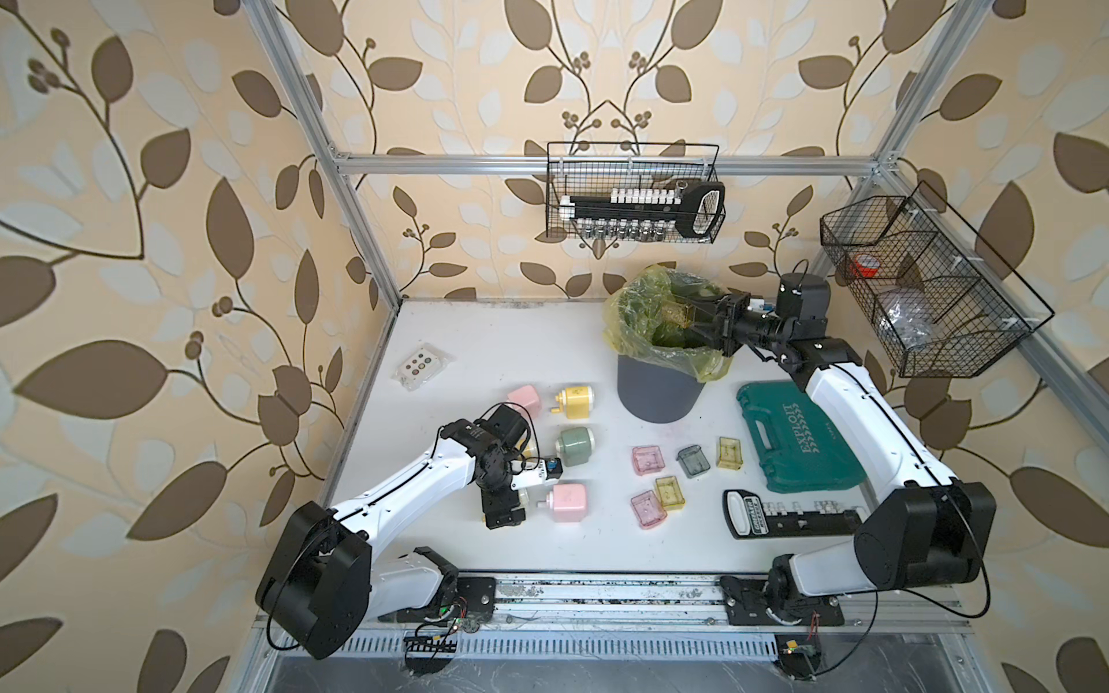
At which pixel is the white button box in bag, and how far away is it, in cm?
(423, 362), 105.1 cm
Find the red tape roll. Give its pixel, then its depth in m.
(864, 266), 0.819 m
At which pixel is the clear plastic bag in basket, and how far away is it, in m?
(911, 320), 0.712 m
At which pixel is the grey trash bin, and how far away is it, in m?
(650, 394), 1.009 m
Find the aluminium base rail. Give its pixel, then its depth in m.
(554, 602), 0.767 m
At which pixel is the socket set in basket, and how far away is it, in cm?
(696, 209), 85.0 cm
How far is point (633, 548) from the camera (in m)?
0.821
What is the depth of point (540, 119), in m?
0.871
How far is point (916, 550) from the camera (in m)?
0.423
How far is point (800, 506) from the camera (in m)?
0.859
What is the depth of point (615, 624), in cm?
74.0
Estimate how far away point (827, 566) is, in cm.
57.7
